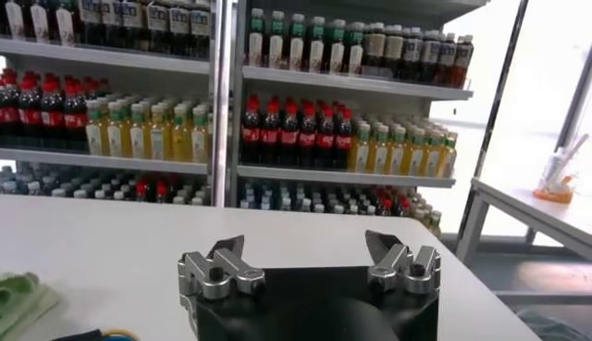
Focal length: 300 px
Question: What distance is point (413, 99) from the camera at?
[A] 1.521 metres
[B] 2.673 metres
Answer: A

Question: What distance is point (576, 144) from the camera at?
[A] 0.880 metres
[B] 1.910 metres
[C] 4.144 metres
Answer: A

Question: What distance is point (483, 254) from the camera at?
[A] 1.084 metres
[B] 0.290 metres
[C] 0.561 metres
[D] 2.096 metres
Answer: D

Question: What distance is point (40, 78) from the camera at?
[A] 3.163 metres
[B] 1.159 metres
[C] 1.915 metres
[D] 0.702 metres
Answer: B

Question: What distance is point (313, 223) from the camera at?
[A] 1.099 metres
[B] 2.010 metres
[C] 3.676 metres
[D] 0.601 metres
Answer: D

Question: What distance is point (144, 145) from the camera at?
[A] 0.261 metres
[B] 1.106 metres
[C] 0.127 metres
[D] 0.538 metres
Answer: B

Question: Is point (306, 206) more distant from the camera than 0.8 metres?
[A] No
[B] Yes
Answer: B

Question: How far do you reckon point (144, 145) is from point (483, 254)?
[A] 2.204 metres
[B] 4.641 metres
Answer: A

